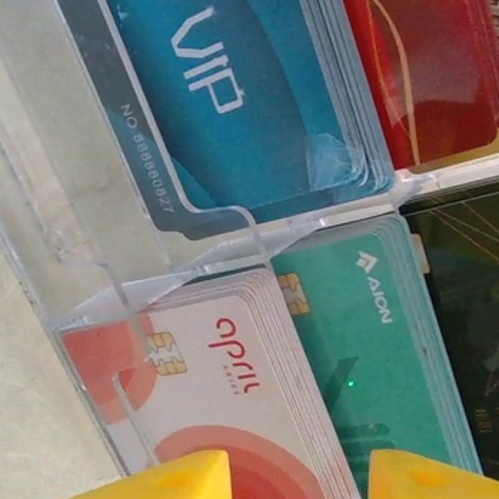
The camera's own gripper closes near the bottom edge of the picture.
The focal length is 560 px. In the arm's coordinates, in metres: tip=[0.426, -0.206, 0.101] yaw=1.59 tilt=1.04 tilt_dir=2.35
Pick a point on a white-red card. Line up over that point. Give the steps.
White-red card: pixel (225, 411)
Where the gripper would land: (53, 443)
Gap right in the image ≈ 0.022 m
Gap up in the image ≈ 0.009 m
Image right, in the arm's axes = (cos(yaw), sin(yaw)) = (cos(1.59), sin(1.59)) = (-0.019, 1.000)
Image up, in the arm's axes = (-sin(yaw), cos(yaw)) = (-1.000, -0.019)
Move = gap right × image right + gap up × image up = 0.022 × (-0.019, 1.000) + 0.009 × (-1.000, -0.019) = (-0.009, 0.022) m
New position = tip + move = (0.426, -0.206) + (-0.009, 0.022) = (0.417, -0.184) m
Distance to move = √((-0.009)² + 0.022²) = 0.024 m
Lined up before the move (within 0.02 m)? 0.024 ≥ 0.02, so no
